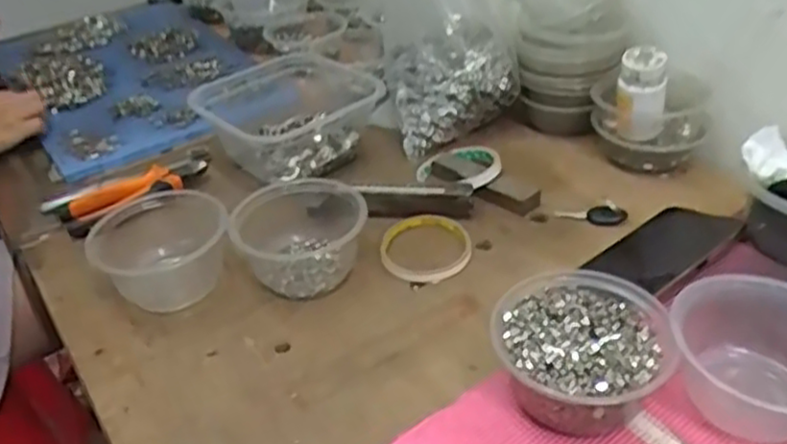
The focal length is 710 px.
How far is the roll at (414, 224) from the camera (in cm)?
64.9
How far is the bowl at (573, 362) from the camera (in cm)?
48.2
